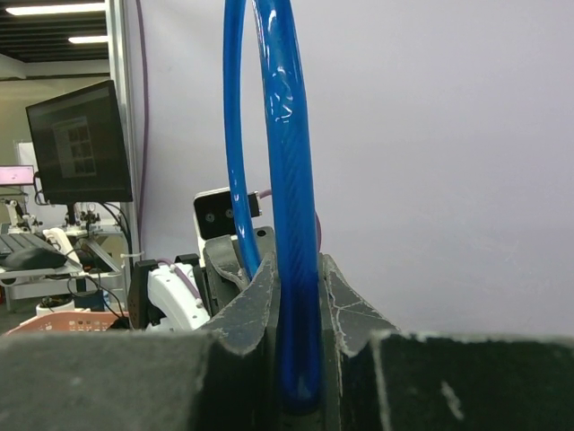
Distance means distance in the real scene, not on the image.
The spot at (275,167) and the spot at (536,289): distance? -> 82.0 centimeters
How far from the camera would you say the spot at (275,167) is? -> 11.4 centimeters
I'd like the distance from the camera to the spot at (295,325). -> 11.3 centimeters
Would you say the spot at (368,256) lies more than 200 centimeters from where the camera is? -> nope
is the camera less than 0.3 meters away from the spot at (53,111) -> nope
